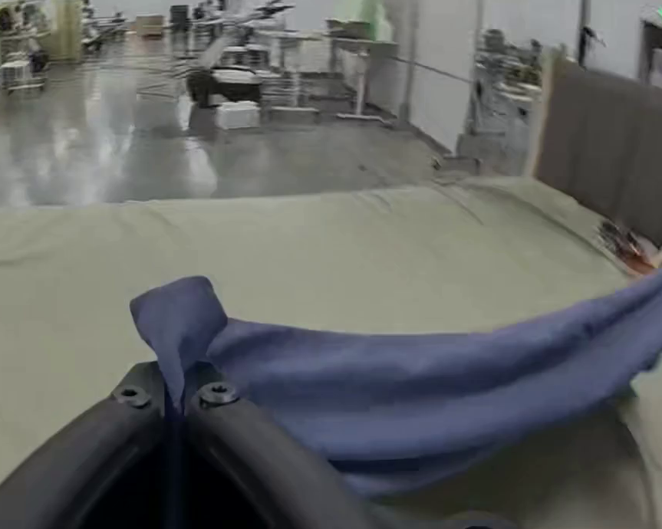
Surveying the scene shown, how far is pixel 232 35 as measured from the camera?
11.652 feet

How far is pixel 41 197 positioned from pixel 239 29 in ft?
8.350

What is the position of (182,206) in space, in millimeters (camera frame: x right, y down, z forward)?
(-316, -122, 891)

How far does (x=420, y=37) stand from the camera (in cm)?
317.9

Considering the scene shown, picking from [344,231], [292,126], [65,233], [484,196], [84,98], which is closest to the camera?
[65,233]

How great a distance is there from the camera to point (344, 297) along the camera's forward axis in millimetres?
691

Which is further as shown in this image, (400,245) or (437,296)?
(400,245)

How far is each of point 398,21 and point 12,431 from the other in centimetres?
397.3

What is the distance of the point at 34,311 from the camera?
0.522 m

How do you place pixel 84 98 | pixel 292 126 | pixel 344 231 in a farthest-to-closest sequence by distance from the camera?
1. pixel 84 98
2. pixel 292 126
3. pixel 344 231

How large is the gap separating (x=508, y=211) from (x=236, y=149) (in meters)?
2.199

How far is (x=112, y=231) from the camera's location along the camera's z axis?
0.755m

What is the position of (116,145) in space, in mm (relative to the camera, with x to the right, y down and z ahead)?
(-1502, -838, 2737)

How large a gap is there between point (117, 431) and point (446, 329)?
61.7cm

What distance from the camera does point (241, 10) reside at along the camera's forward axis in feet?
11.154

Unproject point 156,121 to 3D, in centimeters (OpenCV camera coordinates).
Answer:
(-146.0, -121.7, 334.2)

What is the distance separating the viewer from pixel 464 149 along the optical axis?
2964mm

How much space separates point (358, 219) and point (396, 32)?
128.68 inches

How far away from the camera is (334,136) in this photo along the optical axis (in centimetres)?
331.2

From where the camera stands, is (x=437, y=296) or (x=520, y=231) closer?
(x=437, y=296)

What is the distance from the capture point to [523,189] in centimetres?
116.8

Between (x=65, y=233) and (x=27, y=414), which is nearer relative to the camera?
(x=27, y=414)

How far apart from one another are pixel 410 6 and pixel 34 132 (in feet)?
11.070
